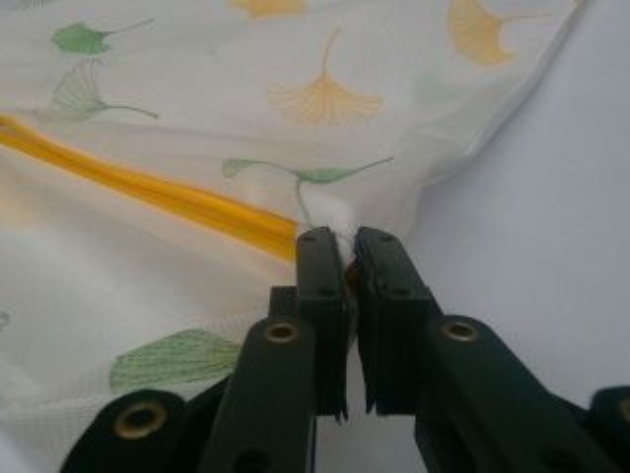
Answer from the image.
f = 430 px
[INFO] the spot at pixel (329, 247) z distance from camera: 9.6cm
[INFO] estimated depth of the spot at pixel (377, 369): 7.9cm
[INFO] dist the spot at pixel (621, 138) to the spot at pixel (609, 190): 4.2cm
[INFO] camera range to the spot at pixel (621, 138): 22.3cm
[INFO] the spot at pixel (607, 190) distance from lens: 20.2cm
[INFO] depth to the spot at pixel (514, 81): 24.9cm
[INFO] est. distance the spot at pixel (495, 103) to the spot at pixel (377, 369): 20.5cm
